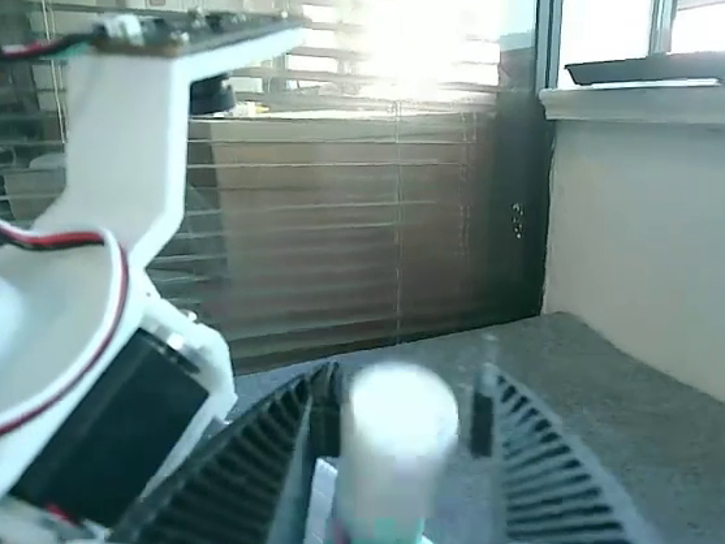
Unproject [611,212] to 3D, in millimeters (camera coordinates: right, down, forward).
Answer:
(261, -62, 606)

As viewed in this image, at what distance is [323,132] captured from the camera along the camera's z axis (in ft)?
2.055

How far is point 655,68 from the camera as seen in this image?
48.1 centimetres

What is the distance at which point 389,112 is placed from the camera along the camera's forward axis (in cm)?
64.3

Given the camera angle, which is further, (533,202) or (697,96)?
(533,202)

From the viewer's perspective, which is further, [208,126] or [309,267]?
[309,267]

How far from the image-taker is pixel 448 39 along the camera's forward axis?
641 mm

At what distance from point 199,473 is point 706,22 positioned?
1166 mm

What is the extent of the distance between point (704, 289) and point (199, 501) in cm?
54.0

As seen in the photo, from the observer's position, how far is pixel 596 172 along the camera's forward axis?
0.618 metres

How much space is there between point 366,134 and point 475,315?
0.872ft

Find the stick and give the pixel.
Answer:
(395, 439)

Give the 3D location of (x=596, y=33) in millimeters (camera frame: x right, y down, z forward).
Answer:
(269, -275, 664)

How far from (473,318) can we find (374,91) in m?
0.302

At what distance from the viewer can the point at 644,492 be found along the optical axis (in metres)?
0.399

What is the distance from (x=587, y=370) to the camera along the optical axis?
22.58 inches

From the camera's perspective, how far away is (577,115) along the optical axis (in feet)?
1.978

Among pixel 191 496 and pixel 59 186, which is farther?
pixel 59 186
